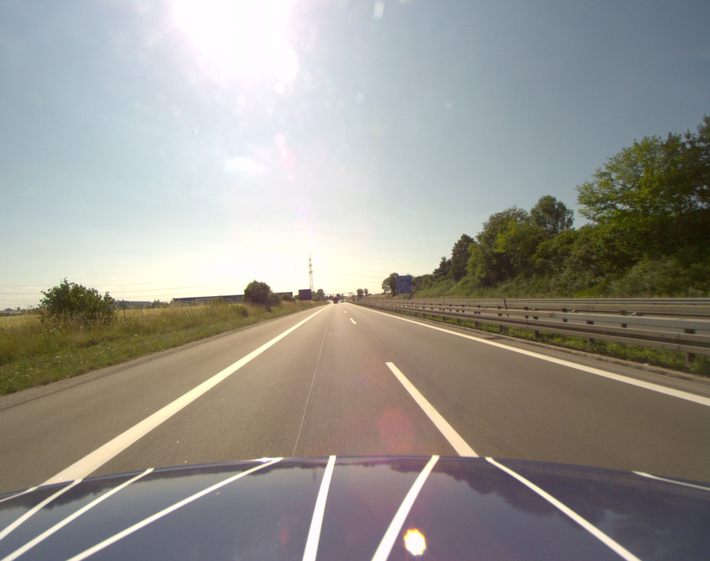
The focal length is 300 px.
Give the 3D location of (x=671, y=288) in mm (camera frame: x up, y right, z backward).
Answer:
(-675, 22229, -23325)

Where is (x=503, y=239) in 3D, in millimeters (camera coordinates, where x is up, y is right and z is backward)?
(5532, 20445, -44860)

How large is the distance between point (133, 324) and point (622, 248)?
38267 mm

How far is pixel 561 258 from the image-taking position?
122ft

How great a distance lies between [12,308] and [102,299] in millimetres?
3070

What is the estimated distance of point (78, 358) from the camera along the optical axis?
8.56 metres

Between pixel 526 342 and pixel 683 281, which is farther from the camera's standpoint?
pixel 683 281

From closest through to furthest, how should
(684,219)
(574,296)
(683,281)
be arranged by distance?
(683,281), (684,219), (574,296)

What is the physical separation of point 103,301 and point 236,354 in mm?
8315

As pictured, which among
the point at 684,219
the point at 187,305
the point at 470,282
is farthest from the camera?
the point at 470,282

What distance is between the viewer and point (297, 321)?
2412cm

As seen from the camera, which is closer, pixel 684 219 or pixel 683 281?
pixel 683 281

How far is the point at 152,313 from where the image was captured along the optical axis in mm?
16537

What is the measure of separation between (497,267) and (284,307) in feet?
116

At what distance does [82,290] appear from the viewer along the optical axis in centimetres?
1136

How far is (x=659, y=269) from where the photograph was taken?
24.8m

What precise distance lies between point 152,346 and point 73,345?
89.4 inches

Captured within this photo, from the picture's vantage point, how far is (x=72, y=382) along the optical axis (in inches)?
264

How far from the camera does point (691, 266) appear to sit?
2326 centimetres

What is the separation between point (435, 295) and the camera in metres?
72.4

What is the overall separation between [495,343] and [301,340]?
7.21 meters

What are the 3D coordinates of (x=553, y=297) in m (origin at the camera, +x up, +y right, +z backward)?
(-2.03, 21.20, -34.54)

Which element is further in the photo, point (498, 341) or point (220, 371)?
point (498, 341)
